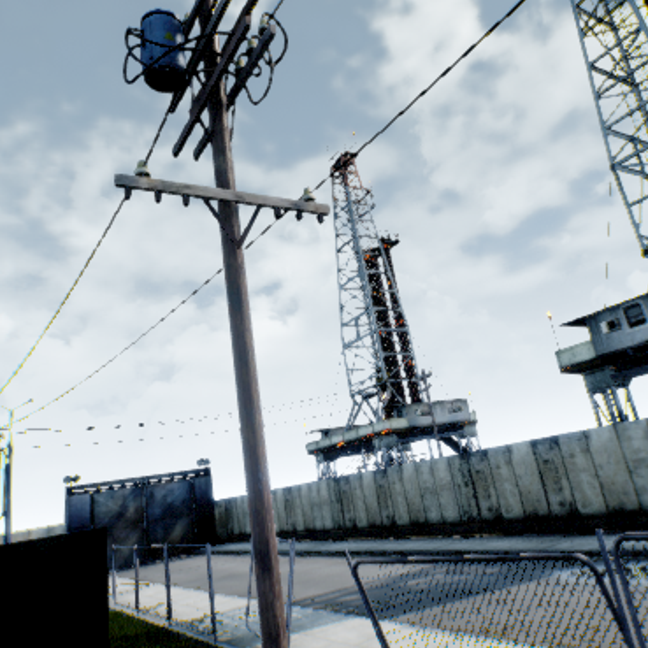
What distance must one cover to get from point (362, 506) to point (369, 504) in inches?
28.1

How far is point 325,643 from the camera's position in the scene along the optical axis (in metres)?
12.3

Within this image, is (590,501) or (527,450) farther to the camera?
(527,450)

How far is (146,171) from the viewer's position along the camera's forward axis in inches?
210

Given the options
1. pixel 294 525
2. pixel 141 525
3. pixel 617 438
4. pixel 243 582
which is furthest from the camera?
pixel 141 525

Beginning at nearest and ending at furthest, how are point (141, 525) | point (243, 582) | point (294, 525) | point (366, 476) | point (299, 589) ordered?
point (299, 589), point (243, 582), point (366, 476), point (294, 525), point (141, 525)

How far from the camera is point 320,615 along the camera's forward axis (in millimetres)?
15002

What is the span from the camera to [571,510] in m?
20.9

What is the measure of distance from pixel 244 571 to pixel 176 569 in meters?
8.97

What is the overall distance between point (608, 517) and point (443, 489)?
8.21m

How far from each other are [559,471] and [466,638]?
40.0 feet

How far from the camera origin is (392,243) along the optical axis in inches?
2246

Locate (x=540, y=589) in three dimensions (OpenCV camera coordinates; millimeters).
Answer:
(5420, 6586, 14386)

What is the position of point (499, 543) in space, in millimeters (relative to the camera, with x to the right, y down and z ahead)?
(6612, 8166, 21498)

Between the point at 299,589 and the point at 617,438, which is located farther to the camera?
the point at 299,589

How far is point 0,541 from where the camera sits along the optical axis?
37786 mm

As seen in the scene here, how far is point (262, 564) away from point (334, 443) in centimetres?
4623

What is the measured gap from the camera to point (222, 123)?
6088mm

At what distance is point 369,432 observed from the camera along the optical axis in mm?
45928

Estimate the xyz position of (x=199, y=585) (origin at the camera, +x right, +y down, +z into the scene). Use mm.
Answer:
(-5590, 11734, 26529)

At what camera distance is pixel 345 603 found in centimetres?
1698

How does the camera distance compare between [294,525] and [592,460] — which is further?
[294,525]

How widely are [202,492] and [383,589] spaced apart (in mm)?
33123
